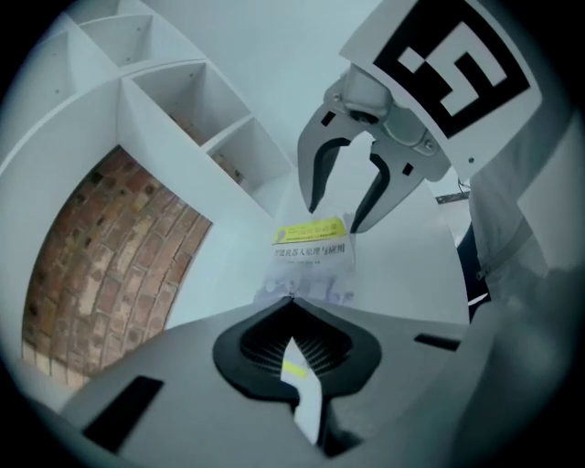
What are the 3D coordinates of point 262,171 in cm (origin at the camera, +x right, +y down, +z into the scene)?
(-11.9, -25.0, 53.1)

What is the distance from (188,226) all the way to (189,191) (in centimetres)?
18.7

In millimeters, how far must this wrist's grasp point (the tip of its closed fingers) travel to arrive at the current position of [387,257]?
149

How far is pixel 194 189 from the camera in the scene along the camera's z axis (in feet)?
1.018

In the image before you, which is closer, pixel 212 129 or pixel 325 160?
pixel 325 160

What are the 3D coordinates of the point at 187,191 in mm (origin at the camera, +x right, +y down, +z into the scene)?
(-289, -115, 323)

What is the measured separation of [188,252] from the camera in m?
0.439

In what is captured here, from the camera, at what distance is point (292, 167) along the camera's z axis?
49.5 centimetres

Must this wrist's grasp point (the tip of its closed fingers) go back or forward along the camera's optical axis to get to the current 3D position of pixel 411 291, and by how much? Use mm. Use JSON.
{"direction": "forward", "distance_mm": 28}

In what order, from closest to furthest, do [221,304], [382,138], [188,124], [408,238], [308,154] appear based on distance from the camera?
[382,138] < [308,154] < [408,238] < [221,304] < [188,124]

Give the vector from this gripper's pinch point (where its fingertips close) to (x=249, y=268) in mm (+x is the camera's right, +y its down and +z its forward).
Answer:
(-113, 35, 222)

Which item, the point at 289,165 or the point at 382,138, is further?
the point at 289,165

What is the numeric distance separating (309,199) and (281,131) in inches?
15.95

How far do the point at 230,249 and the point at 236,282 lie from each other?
0.127m

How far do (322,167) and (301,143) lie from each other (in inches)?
1.19

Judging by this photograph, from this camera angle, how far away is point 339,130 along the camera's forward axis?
88mm

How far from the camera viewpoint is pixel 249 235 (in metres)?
0.399

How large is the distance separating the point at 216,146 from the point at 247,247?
0.901 ft

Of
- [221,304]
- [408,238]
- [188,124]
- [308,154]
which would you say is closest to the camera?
[308,154]

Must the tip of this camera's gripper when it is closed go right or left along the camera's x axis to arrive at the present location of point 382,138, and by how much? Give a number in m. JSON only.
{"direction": "right", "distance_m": 0.054}

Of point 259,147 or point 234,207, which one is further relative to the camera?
point 259,147

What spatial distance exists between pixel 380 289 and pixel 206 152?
1.270 ft

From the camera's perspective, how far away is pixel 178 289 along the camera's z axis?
389mm

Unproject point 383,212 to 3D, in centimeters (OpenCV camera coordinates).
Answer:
(8.3, -1.8, 11.2)

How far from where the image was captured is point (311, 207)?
0.154m

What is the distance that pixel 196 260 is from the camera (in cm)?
38.6

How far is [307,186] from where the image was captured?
0.455 ft
